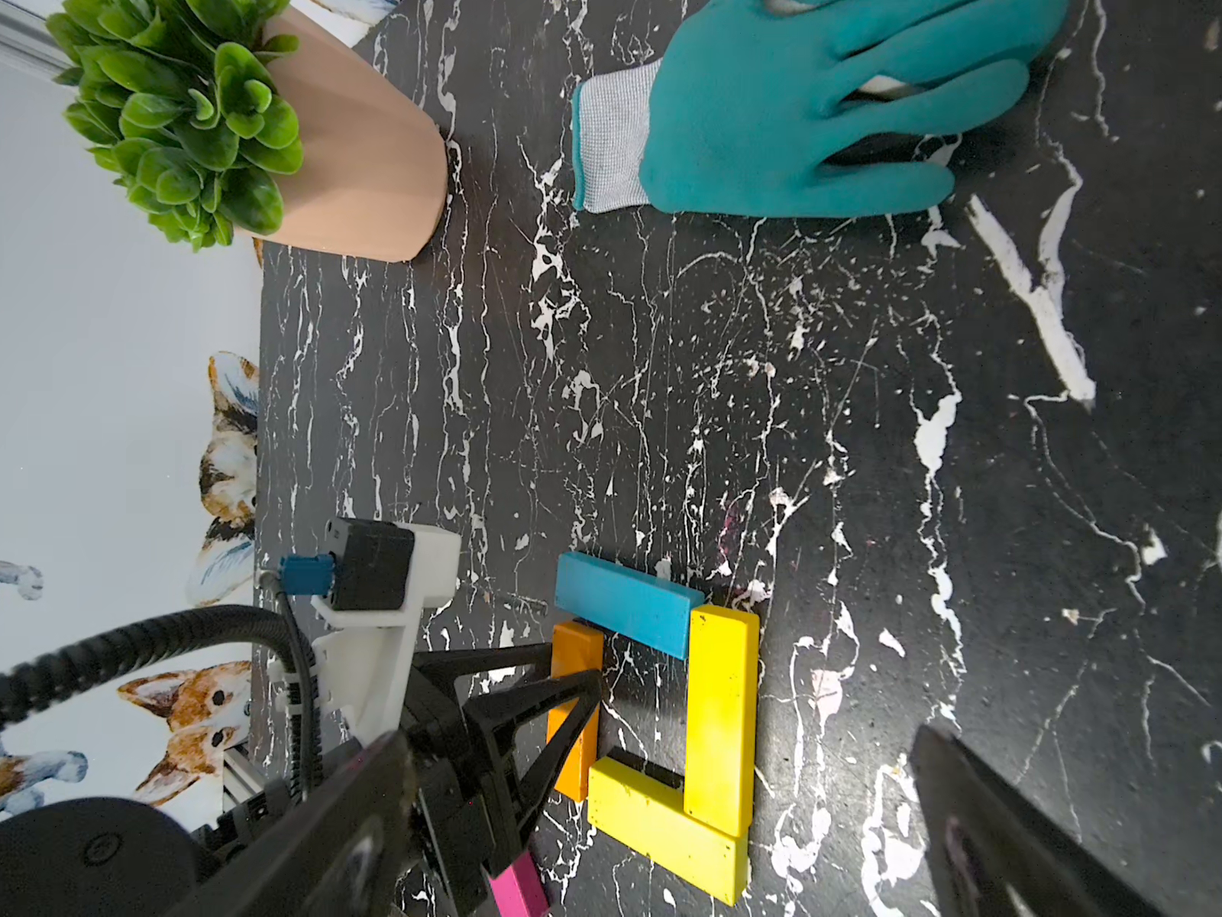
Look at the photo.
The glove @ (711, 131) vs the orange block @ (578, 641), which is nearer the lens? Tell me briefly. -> Closer: the glove
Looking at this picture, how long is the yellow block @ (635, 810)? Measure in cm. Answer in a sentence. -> It's about 9.1 centimeters long.
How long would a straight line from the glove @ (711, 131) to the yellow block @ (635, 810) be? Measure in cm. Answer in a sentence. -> It's about 31.1 centimeters.
